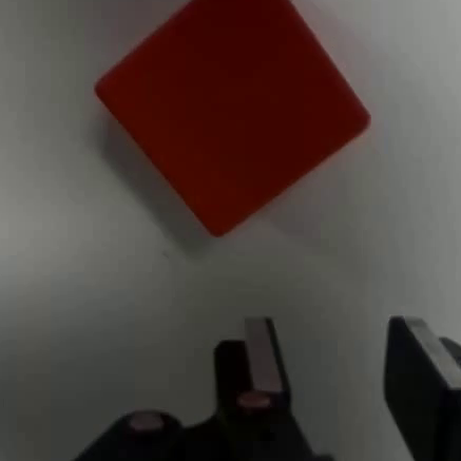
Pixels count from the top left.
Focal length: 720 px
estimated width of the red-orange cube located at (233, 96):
5.0cm
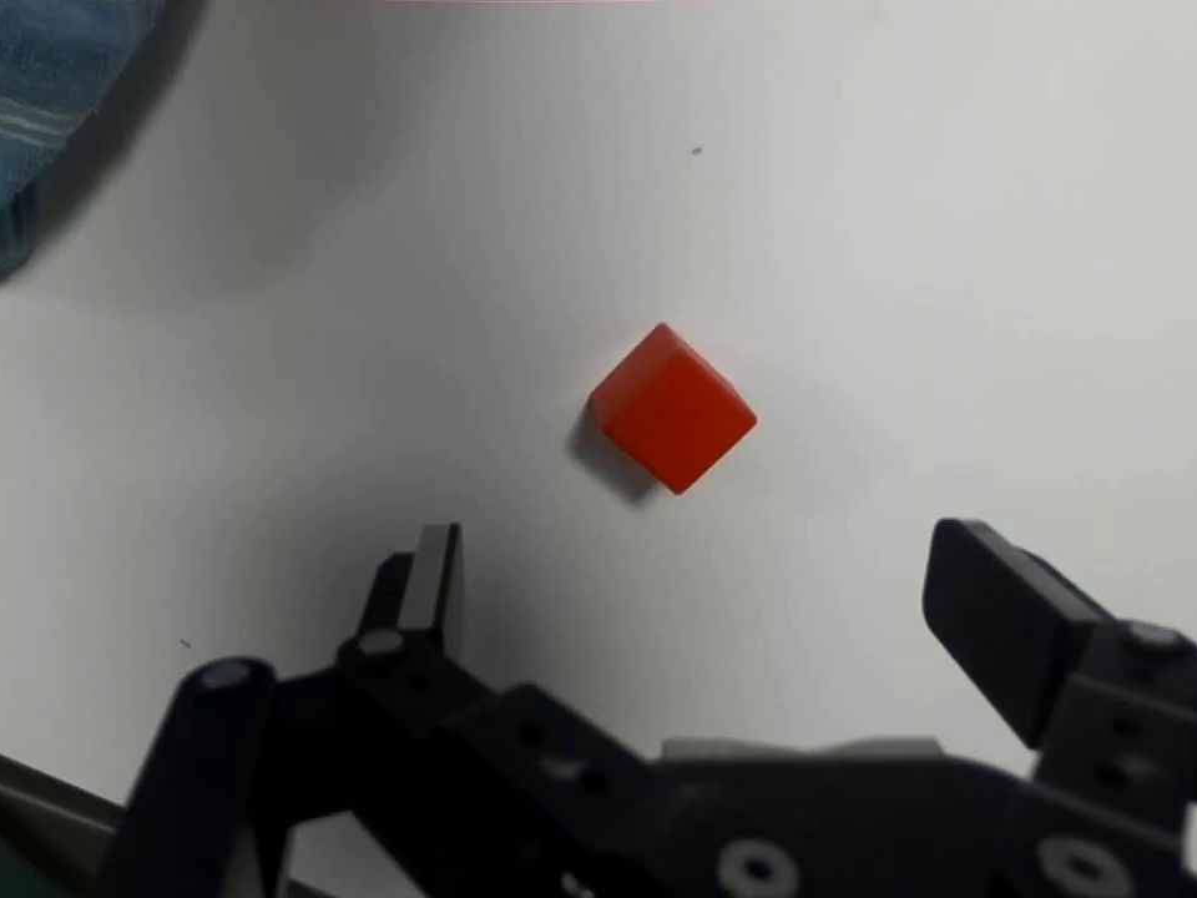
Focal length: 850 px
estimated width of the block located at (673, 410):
6.3cm
